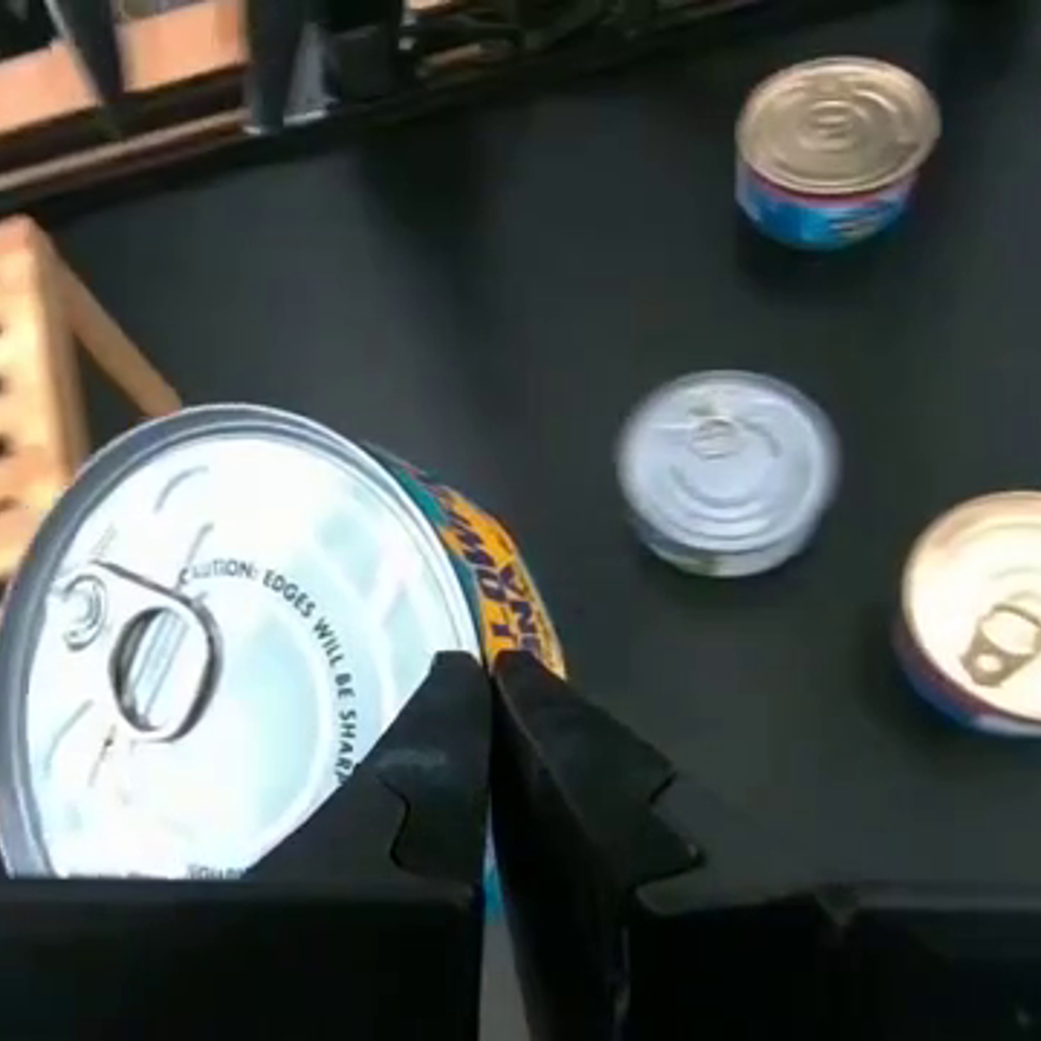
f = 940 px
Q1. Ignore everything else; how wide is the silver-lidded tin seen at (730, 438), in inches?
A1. About 3.4in.

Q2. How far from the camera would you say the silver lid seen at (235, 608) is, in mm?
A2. About 126mm.

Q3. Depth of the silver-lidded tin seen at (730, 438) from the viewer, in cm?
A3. About 39.7cm.

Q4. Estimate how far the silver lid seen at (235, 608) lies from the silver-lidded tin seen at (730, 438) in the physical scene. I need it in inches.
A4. About 12.5in.

